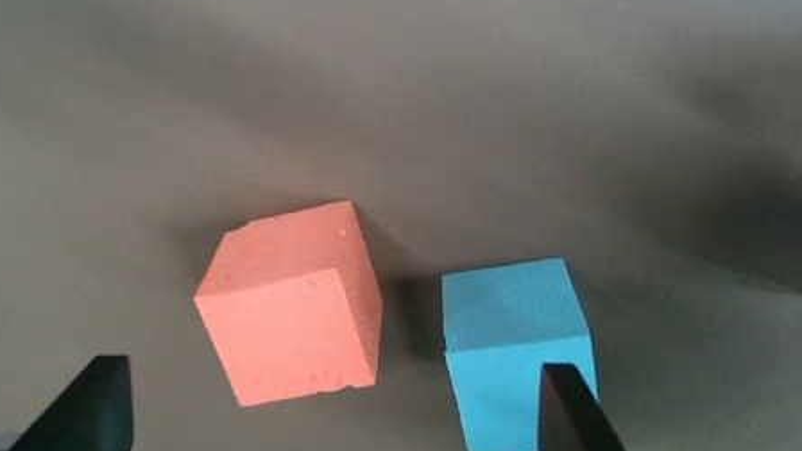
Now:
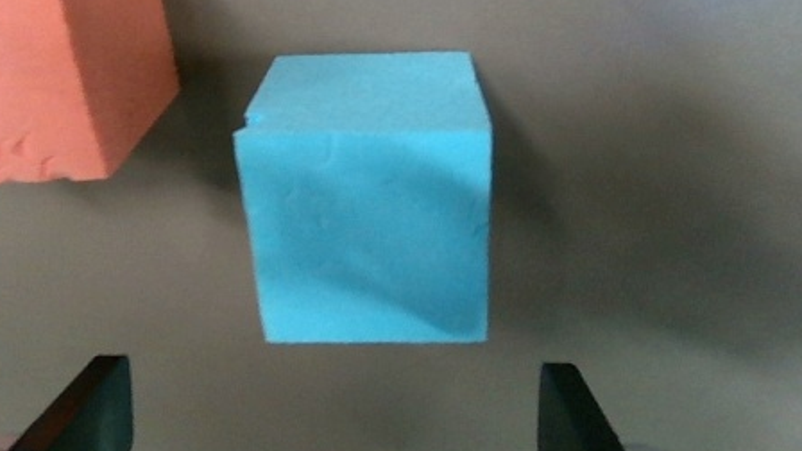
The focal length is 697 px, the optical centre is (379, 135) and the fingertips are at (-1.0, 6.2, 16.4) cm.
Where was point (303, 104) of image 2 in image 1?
[475, 323]
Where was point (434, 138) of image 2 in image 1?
[558, 344]
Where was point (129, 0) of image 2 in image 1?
[360, 268]
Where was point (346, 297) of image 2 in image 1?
[517, 433]
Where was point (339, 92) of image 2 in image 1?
[492, 307]
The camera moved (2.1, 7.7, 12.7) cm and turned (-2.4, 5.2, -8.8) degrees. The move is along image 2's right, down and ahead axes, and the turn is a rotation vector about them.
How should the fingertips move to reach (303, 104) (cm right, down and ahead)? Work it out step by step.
In image 1: (475, 323)
Lens distortion: small
With the camera's turn undone = (475, 323) rotated by (2.4, -5.2, 8.8) degrees = (384, 298)
Shift in y = 298 − 104 = 194 px
Pixels from centre = 298 − 135 = 163 px
Depth = (focal length × move down − pixels from centre × move ahead) / shift = (697 × 7.7 − 163 × 12.7) / 194 = (5366.9 − 2070.1) / 194 = 3296.8 / 194 = 17.0 cm
Right of the camera = (x − centre x) × depth / focal length = (303 − 379) × 17.0 / 697 = -1.9 cm
Down from the camera = (y − centre y) × depth / focal length = (104 − 135) × 17.0 / 697 = -0.8 cm
Offset = (right, down, depth) − fingertips = (-1.9, -0.8, 17.0) − (-1.0, 6.2, 16.4) = (-0.9, -7.0, 0.6) cm
Would the fingertips close on that exact spot? no
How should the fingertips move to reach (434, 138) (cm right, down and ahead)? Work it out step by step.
In image 1: (558, 344)
Lens distortion: small
With the camera's turn undone = (558, 344) rotated by (2.4, -5.2, 8.8) degrees = (460, 329)
Shift in y = 329 − 138 = 191 px
Pixels from centre = 329 − 135 = 194 px
Depth = (focal length × move down − pixels from centre × move ahead) / shift = (697 × 7.7 − 194 × 12.7) / 191 = (5366.9 − 2463.8) / 191 = 2903.1 / 191 = 15.2 cm
Right of the camera = (x − centre x) × depth / focal length = (434 − 379) × 15.2 / 697 = 1.2 cm
Down from the camera = (y − centre y) × depth / focal length = (138 − 135) × 15.2 / 697 = 0.1 cm
Offset = (right, down, depth) − fingertips = (1.2, 0.1, 15.2) − (-1.0, 6.2, 16.4) = (2.2, -6.1, -1.2) cm
Would the fingertips close on that exact spot? no
